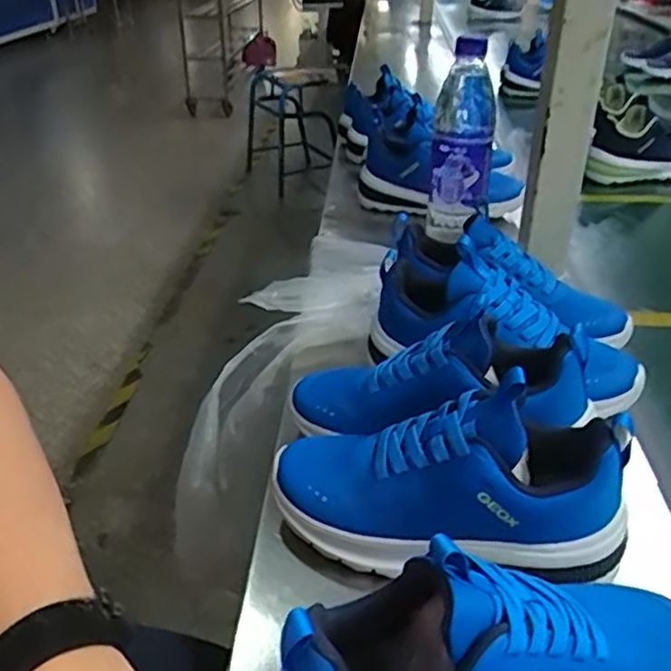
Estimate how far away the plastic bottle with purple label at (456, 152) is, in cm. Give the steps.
Opposite edges: (473, 35), (452, 244)
Physical size ≈ 21.6 cm
Size in the image = √((473 - 452)² + (244 - 35)²) = 210 px
Focal length ≈ 690 px
Depth = focal length × physical size / size in the image = 690 × 21.6 / 210 = 71.0 cm
